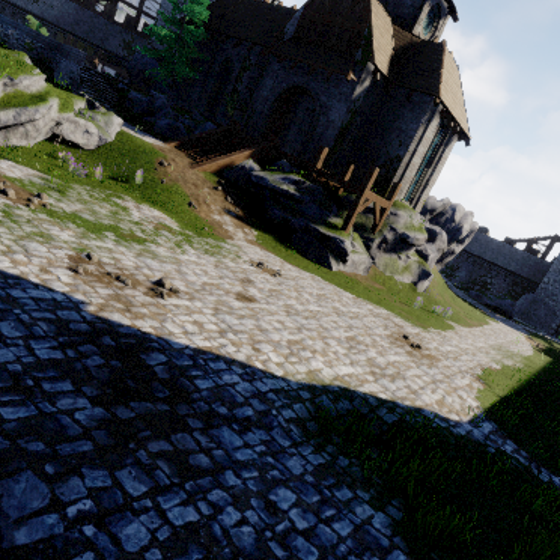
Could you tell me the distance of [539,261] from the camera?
181 feet

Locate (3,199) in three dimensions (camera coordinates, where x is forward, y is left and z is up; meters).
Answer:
(11.10, 6.28, 1.79)

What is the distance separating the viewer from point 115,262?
10.2m

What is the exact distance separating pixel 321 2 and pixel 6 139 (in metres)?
19.2

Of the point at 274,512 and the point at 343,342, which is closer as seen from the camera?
the point at 274,512

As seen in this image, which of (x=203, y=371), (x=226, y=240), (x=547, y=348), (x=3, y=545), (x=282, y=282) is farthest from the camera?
(x=547, y=348)

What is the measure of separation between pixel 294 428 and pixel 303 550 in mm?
2475

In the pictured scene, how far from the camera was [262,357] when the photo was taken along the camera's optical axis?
29.0 ft

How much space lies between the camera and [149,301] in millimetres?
8931

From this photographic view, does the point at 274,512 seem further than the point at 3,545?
Yes

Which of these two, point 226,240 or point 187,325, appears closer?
point 187,325

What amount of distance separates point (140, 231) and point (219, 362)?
7.30 m

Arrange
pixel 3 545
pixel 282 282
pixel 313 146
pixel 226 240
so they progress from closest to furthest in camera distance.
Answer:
pixel 3 545 → pixel 282 282 → pixel 226 240 → pixel 313 146

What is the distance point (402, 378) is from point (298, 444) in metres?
5.28

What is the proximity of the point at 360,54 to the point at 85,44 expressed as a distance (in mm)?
37880

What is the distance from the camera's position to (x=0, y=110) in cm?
1635

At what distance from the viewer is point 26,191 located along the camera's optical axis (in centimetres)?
1257

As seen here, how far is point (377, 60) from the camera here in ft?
86.5

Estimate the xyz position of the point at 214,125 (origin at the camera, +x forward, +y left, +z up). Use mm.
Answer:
(27392, 3622, 8354)

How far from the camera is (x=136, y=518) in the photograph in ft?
14.0

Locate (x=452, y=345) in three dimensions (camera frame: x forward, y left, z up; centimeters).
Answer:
(1813, -650, -252)

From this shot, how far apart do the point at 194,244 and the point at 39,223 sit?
17.8 ft

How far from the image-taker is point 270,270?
1664 cm
